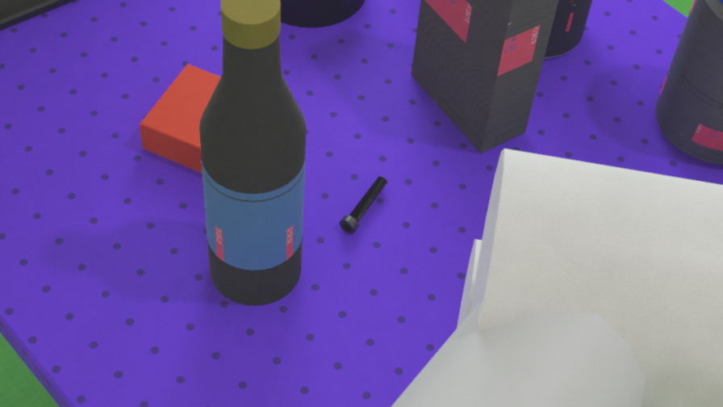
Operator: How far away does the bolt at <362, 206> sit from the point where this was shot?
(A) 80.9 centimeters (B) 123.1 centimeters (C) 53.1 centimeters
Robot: A
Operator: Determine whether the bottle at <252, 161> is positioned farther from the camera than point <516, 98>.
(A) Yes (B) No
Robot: B
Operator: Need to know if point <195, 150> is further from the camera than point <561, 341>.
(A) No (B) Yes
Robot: B
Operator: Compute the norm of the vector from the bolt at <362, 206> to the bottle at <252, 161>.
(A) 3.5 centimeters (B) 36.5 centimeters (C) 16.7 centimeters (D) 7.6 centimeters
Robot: C
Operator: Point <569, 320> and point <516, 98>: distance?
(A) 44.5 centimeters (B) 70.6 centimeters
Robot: A
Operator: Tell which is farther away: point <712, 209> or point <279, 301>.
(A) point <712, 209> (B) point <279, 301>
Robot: B
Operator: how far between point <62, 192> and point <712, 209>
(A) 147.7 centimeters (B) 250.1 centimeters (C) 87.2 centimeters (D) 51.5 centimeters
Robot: D
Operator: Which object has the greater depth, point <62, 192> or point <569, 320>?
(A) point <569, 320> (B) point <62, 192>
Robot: B
